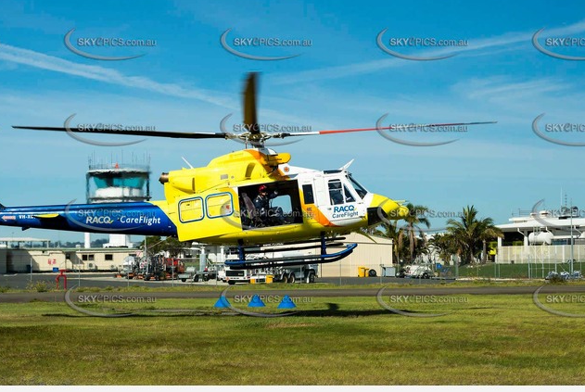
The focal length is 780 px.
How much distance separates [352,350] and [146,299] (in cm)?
1715

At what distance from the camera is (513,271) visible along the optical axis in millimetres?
55924

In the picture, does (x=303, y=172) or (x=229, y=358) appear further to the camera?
(x=303, y=172)

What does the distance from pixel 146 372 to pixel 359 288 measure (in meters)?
27.0

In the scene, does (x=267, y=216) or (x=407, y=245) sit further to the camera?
(x=407, y=245)

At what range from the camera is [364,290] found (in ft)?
129

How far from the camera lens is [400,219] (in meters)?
21.9

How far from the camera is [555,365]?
601 inches

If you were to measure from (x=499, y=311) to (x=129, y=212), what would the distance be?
41.0 feet

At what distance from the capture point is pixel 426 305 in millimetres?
28939

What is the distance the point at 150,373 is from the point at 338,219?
8.84 metres

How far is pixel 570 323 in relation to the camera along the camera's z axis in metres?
22.0

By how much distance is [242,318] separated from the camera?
24.0 meters

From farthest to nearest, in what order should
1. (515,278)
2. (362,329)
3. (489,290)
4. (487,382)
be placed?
(515,278), (489,290), (362,329), (487,382)

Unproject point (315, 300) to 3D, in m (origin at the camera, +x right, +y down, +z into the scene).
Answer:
(0.95, 4.30, 32.29)

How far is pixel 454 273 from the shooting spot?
5977cm

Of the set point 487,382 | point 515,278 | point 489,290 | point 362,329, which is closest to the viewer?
point 487,382

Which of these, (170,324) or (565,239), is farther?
(565,239)

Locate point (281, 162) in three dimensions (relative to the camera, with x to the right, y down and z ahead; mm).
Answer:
(-310, -926, 21671)

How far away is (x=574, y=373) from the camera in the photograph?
1460 centimetres

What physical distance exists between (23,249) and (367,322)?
5844 centimetres

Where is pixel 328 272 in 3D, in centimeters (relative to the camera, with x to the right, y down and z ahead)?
(283, 604, 6175)

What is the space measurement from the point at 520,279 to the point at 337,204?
107 ft
